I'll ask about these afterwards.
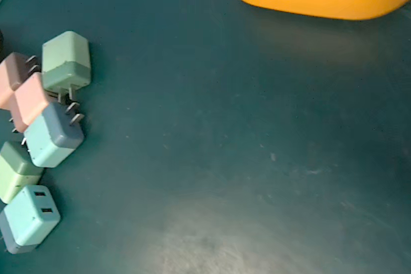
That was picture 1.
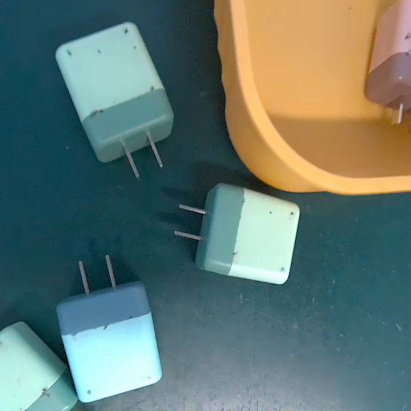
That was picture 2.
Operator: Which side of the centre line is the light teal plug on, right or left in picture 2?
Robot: Left.
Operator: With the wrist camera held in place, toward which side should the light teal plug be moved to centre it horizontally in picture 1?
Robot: Right.
